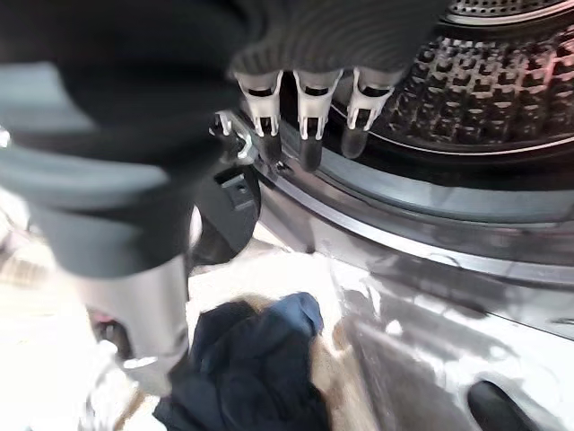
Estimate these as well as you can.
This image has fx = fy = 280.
range to the spot at (232,397) = 221 mm
range the spot at (270,100) to the spot at (386,39) = 80 mm
farthest of the spot at (160,253) and the spot at (262,280) = the spot at (262,280)
camera-to-spot at (149,95) distance = 49 mm
depth at the spot at (568,293) = 296 mm
